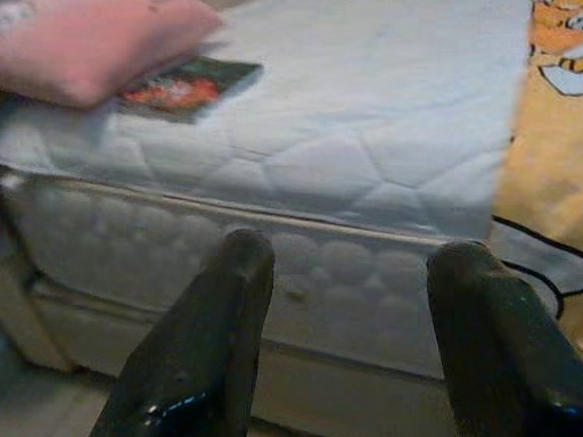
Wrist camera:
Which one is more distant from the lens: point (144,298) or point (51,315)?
Point (51,315)

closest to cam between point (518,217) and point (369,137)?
Point (518,217)

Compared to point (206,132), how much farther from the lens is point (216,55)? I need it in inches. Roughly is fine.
Approx. 10 in

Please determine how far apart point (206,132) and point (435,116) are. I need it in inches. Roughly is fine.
Approx. 11 in

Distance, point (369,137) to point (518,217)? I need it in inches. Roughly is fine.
Approx. 7 in

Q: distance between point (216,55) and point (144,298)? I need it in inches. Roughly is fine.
Approx. 18 in

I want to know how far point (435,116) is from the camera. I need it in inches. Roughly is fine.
Approx. 22 in

